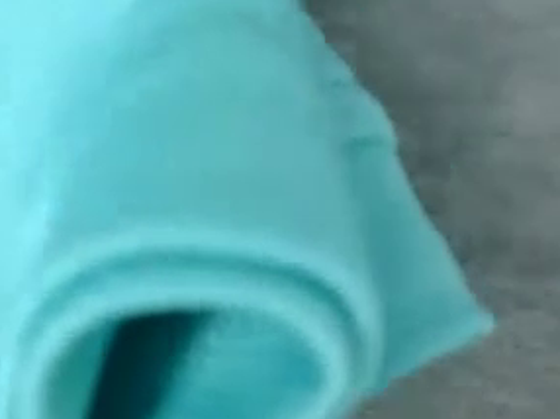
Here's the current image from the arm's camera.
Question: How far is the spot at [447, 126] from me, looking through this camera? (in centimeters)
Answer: approx. 16.9 cm

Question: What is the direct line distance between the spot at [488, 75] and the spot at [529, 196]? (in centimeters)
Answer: approx. 2.6 cm

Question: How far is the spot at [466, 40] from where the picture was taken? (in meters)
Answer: approx. 0.162 m

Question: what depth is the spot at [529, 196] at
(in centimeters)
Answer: approx. 17.6 cm

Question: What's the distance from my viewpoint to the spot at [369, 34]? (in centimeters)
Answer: approx. 16.1 cm

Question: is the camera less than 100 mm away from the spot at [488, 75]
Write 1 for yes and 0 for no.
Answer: 0

